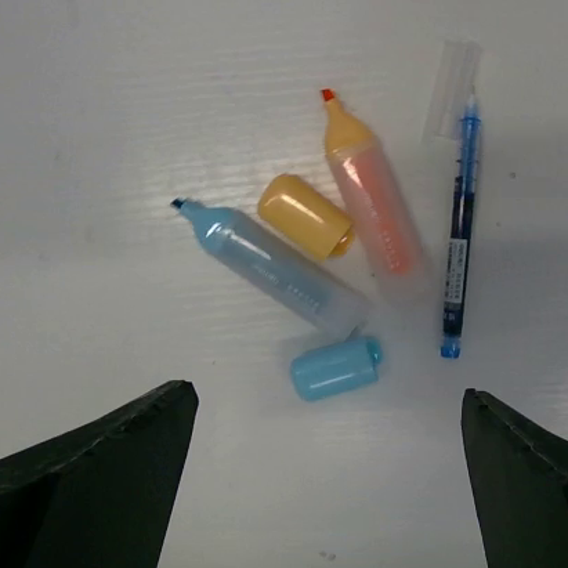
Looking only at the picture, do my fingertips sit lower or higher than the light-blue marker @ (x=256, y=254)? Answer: lower
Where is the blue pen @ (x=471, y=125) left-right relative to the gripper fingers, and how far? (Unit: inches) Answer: right 2.4 in
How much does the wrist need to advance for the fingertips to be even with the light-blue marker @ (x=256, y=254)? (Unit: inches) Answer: around 4.2 in
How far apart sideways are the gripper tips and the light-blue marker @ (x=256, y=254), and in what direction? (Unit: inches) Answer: left 1.4 in
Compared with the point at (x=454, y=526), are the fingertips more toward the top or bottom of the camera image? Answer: top
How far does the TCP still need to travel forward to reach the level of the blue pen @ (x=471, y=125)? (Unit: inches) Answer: around 5.6 in
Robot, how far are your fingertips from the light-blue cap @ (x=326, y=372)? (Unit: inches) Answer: around 4.3 in
